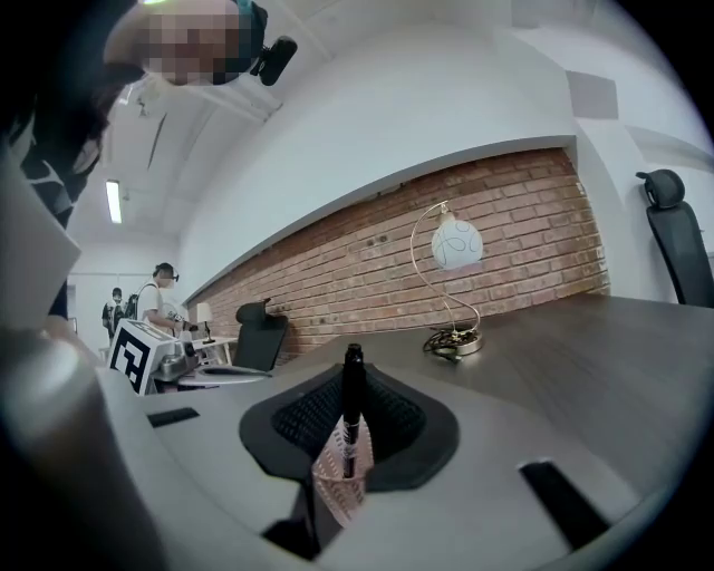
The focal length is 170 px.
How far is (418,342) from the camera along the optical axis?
53.3 centimetres

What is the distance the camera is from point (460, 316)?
0.641 m

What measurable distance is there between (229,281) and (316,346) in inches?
52.36

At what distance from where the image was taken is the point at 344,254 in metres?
0.904

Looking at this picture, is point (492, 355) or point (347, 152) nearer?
point (492, 355)

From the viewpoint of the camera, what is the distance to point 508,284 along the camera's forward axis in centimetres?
55.1

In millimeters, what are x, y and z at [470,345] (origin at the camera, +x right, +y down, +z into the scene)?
(285, 160, 361)

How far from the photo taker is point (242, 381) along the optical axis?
0.464ft

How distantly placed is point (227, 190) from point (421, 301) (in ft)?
6.979

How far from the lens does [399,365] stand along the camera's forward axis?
404 mm

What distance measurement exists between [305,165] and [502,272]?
1.168 m

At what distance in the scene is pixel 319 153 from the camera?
0.826 metres

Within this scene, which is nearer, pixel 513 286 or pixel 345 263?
pixel 513 286

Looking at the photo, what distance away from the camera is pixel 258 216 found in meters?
1.081

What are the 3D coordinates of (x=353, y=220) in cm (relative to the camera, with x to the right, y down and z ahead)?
(-2.0, -33.4, 88.0)

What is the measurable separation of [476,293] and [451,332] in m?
0.311

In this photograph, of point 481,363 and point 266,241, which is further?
point 266,241

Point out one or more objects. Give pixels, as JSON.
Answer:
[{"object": "black marker", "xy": [354, 407]}, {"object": "pink perforated pen holder", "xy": [337, 485]}]
